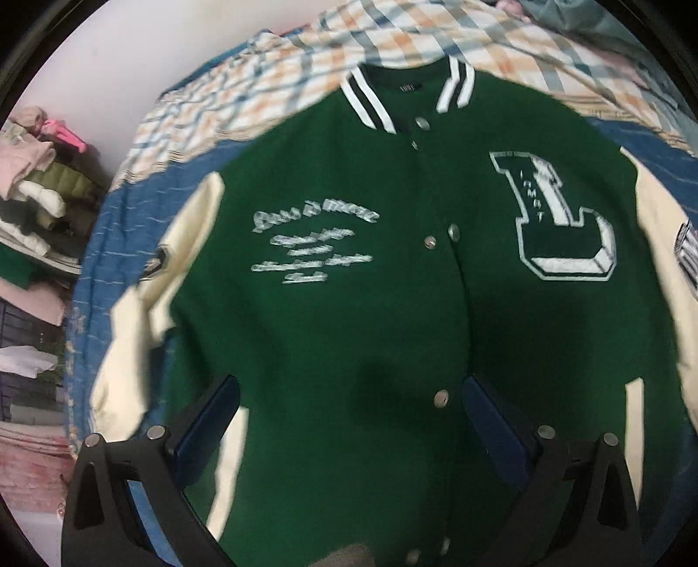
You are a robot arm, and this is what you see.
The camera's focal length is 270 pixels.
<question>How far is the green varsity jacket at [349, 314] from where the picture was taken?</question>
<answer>Its depth is about 192 mm.</answer>
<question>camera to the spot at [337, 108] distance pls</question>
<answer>About 263 mm.</answer>
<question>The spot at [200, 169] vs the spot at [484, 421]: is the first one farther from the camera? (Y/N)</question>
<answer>Y</answer>
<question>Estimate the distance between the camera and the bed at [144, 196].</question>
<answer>The camera is 408 mm from the bed at [144, 196].</answer>
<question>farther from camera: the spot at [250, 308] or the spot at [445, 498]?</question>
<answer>My answer is the spot at [250, 308].</answer>
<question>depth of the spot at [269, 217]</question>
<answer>Its depth is about 245 mm.</answer>
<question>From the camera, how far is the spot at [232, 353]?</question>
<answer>216 mm or so.</answer>
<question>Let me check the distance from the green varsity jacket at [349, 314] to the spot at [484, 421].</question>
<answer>My estimate is 123 mm.</answer>
